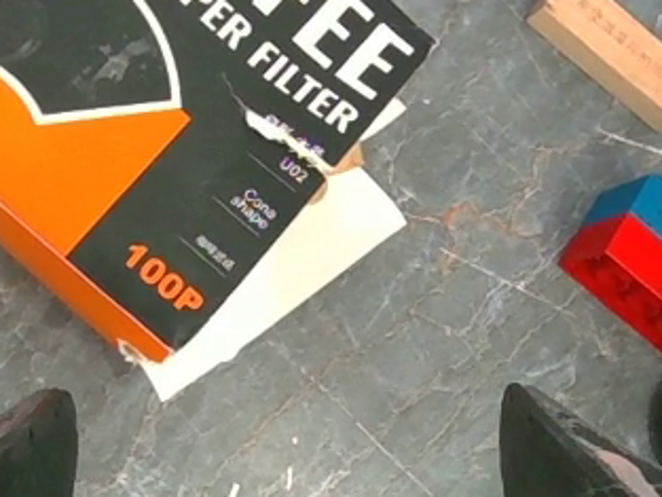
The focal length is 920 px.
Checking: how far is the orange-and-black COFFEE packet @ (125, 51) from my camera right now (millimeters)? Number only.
264
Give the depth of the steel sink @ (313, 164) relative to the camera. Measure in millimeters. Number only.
no steel sink in view
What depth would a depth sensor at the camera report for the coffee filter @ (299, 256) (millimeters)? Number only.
321
